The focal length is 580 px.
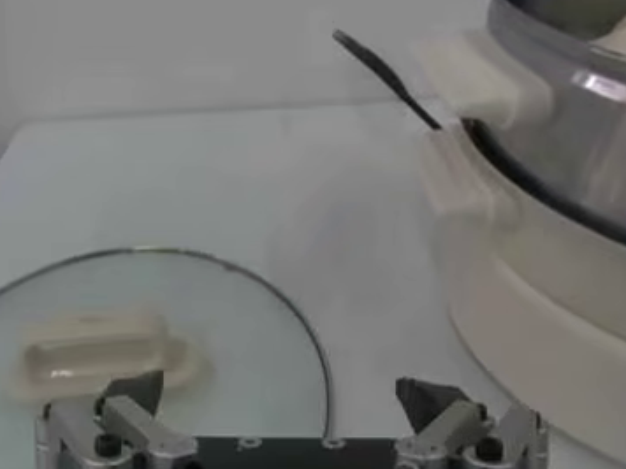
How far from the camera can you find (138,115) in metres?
0.642

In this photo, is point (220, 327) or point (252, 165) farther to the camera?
point (252, 165)

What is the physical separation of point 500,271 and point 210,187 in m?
0.292

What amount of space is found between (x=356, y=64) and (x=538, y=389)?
0.425m

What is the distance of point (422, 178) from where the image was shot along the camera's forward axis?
0.332 m

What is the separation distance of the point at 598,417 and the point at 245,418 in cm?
19.2

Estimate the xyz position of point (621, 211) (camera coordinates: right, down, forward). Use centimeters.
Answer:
(12.9, -1.0, 25.9)

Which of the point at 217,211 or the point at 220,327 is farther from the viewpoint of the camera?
the point at 217,211

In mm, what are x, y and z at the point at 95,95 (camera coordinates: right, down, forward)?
(-241, -154, 620)

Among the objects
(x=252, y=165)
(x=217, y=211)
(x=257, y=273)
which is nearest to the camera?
(x=257, y=273)

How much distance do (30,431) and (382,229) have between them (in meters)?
0.307

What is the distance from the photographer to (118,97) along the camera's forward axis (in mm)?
627

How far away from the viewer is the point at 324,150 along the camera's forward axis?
593mm

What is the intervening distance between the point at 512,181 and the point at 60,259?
343 millimetres

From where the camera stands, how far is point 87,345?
322 mm

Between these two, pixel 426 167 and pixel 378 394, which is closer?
pixel 426 167

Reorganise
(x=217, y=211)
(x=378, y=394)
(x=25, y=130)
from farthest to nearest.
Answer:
1. (x=25, y=130)
2. (x=217, y=211)
3. (x=378, y=394)

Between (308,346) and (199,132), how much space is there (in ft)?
1.035

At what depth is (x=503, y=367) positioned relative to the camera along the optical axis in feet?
1.166

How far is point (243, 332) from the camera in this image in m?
0.395

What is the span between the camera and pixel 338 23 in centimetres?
62.2

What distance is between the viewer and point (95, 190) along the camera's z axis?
1.732ft

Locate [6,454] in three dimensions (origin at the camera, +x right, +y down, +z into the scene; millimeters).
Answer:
(-176, 126, 311)
